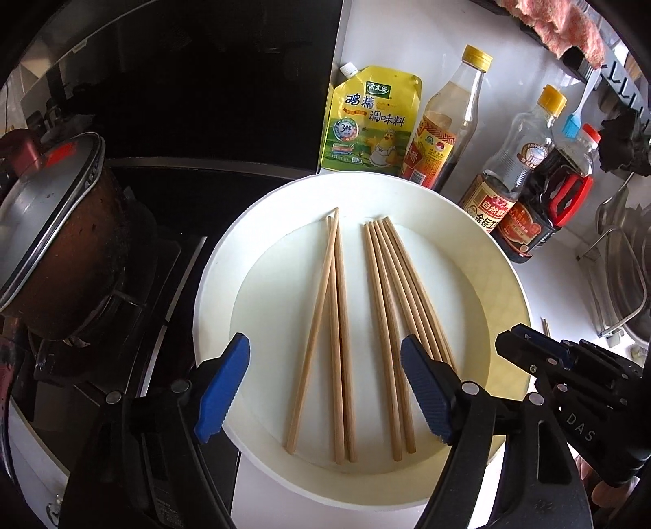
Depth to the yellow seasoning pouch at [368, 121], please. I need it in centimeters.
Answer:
About 30.8 cm from the camera.
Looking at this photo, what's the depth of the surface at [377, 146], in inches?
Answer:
Depth: 12.9 in.
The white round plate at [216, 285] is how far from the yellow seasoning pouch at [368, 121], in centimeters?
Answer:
I get 30.0 cm.
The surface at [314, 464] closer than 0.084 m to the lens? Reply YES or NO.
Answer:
NO
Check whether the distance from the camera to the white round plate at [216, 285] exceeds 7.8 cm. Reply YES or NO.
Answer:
YES
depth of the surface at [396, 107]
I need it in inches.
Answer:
About 11.3 in from the camera.
